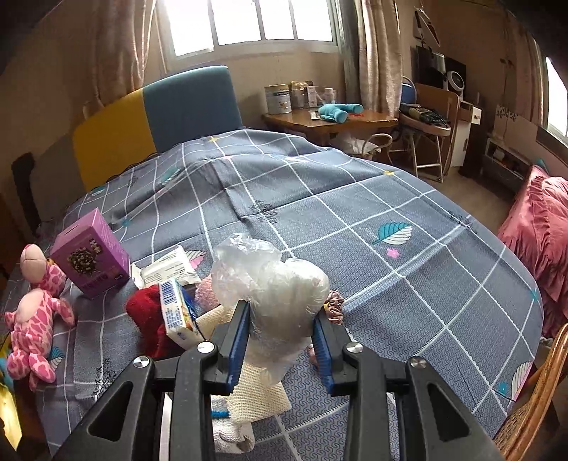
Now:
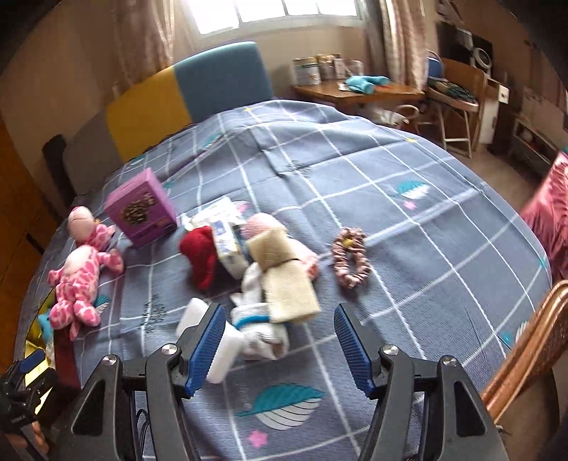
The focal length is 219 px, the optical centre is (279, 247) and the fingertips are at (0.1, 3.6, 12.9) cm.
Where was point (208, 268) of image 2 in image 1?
[158, 339]
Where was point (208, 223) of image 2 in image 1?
[159, 281]
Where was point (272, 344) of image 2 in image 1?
[236, 443]
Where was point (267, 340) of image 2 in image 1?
[229, 440]
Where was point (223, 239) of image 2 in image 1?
[171, 309]
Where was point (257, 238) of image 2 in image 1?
[207, 317]
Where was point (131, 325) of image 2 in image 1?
[84, 392]
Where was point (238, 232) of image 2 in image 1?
[191, 292]
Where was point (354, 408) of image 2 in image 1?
out of view
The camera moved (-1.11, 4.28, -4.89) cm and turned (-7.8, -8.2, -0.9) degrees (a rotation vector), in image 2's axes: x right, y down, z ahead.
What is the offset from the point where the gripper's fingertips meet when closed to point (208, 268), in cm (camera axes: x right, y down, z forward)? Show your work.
In image 1: (158, 339)
Lens distortion: too large to triangulate
Depth by eye: about 27.7 cm
Right of the camera: about -9.3 cm
Down from the camera: about 2.7 cm
From the fingertips = (right, down, depth) - fingertips = (-9.3, 2.7, 27.7) - (0.1, 3.6, 12.9) = (-9.4, -0.9, 14.8) cm
If I closed now, would that point be between the fingertips? no
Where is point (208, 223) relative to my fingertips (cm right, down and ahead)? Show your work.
In image 1: (159, 281)
Lens distortion: too large to triangulate
Depth by eye: about 33.1 cm
Right of the camera: about -11.1 cm
Down from the camera: about -3.9 cm
From the fingertips = (right, down, depth) - fingertips = (-11.1, -3.9, 33.1) - (0.1, 3.6, 12.9) = (-11.2, -7.5, 20.2) cm
If I closed now, would that point be between the fingertips? no
